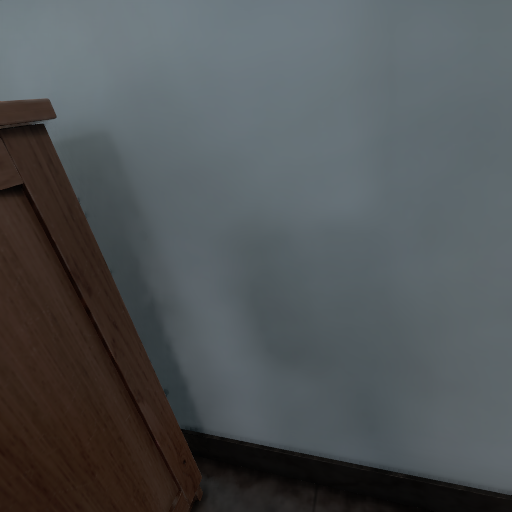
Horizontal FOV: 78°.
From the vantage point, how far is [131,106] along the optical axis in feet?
1.338

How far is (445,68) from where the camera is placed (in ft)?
0.966

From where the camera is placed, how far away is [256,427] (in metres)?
0.663

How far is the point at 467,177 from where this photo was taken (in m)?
0.331

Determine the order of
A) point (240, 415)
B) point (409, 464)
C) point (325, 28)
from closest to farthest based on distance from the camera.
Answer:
1. point (325, 28)
2. point (409, 464)
3. point (240, 415)

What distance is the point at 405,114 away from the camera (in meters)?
0.321

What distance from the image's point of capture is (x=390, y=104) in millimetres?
321

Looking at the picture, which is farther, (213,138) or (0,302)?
(213,138)

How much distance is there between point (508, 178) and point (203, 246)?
0.378 meters

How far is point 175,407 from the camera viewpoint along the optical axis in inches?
28.48

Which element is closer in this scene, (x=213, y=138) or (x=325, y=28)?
(x=325, y=28)

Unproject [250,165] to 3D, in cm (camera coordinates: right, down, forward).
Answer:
(-0.7, -11.4, 39.6)

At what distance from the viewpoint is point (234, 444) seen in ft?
2.310

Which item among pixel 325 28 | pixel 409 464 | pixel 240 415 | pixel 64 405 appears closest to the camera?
pixel 325 28

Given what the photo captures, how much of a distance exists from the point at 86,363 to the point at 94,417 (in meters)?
0.077

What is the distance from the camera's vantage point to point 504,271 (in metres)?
0.364

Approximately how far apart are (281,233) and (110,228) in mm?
291

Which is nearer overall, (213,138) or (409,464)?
(213,138)

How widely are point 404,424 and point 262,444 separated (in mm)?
311

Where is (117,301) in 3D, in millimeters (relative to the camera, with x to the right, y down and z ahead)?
(-202, 66, 459)

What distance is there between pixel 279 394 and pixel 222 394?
12.7 centimetres

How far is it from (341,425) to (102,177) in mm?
588

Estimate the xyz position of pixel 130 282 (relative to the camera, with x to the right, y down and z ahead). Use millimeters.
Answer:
(-226, 48, 568)
